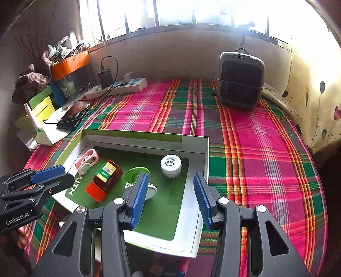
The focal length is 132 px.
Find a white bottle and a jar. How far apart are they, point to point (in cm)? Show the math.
White bottle: pixel (171, 165), depth ≈ 16.6 cm
Jar: pixel (105, 181), depth ≈ 14.9 cm
Offset in the image plane ≈ 8.6 cm
Depth offset = 16.6 - 14.9 = 1.7 cm
Straight-line distance = sqrt(offset in the image plane^2 + depth offset^2) = sqrt(8.6^2 + 1.7^2) = 8.8 cm
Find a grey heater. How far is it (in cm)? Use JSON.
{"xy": [240, 84], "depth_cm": 24.7}
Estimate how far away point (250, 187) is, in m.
0.15
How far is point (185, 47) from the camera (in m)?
0.39
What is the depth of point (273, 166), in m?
0.16
